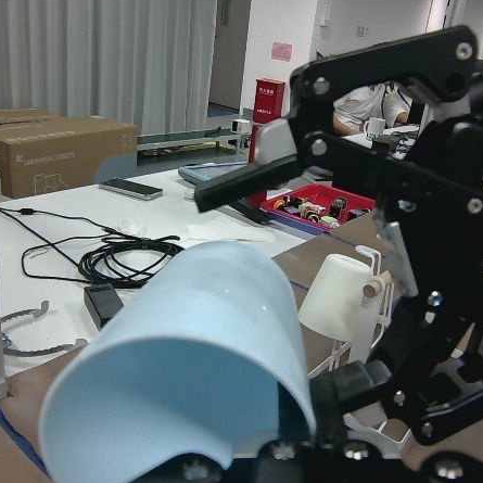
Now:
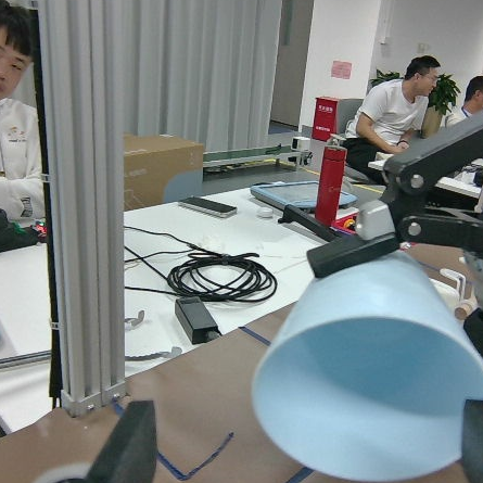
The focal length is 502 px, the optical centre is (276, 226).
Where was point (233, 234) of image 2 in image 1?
[157, 218]
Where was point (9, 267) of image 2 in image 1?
out of view
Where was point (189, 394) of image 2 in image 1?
hidden
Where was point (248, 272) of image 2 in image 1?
[168, 256]
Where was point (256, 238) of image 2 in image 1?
[182, 221]
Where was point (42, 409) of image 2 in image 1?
out of view
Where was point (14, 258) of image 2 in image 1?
out of view
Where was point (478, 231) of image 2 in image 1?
moved
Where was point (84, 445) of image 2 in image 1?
out of view
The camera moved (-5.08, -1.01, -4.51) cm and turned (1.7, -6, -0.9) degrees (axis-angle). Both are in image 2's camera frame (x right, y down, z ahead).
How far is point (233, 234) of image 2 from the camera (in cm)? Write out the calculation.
In image 1: (157, 218)
Lens distortion: small
With the camera's turn undone = (157, 218) rotated by (-1.7, 6, 0.9) degrees = (211, 231)
Shift in x = 211 - 233 = -22 px
Pixels from centre = 211 - 276 = -65 px
Depth = (focal length * move right - pixels from centre * move ahead) / shift = (502 * (-5.08) - (-65) * (-4.51)) / (-22) = (-2550.16 - 293.15) / (-22) = -2843.31 / (-22) = 129.2 cm
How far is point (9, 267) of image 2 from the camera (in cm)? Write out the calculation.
In image 1: out of view, so can't triangulate
Estimated depth ~ 100.3 cm
